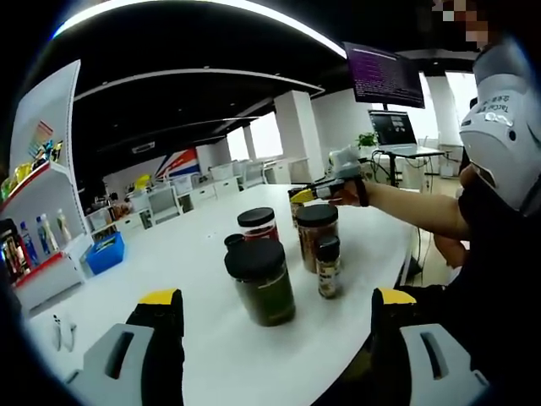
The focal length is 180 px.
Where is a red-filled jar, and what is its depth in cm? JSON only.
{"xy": [256, 222], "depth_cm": 36.3}
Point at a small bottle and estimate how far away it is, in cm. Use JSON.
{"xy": [327, 254], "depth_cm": 24.3}
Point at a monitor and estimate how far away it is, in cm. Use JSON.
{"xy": [393, 128], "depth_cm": 82.8}
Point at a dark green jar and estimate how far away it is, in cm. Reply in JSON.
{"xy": [256, 264], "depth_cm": 21.1}
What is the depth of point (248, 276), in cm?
20.3
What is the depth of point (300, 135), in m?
4.19
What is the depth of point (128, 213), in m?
1.86
